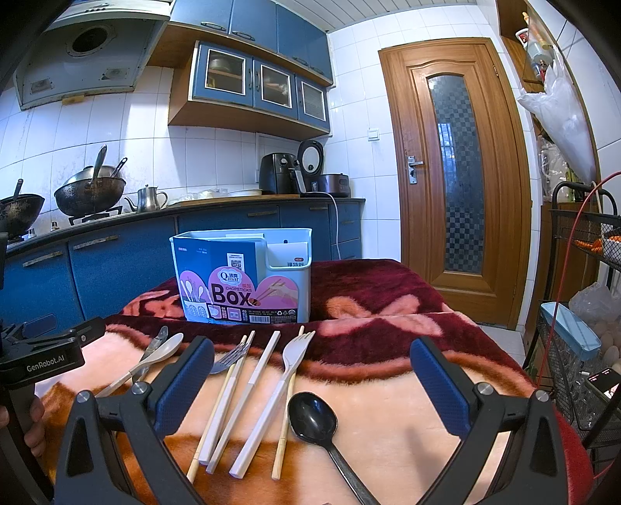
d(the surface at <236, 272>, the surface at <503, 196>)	144.5 cm
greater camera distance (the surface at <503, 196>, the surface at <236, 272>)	the surface at <503, 196>
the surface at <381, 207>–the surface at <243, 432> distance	156.3 cm
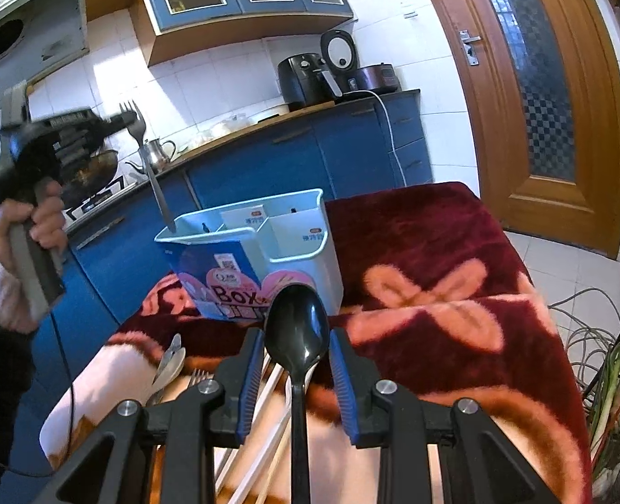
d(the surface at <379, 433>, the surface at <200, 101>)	137.9 cm
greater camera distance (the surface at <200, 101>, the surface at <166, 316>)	the surface at <200, 101>
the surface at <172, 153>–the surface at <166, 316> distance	89.3 cm
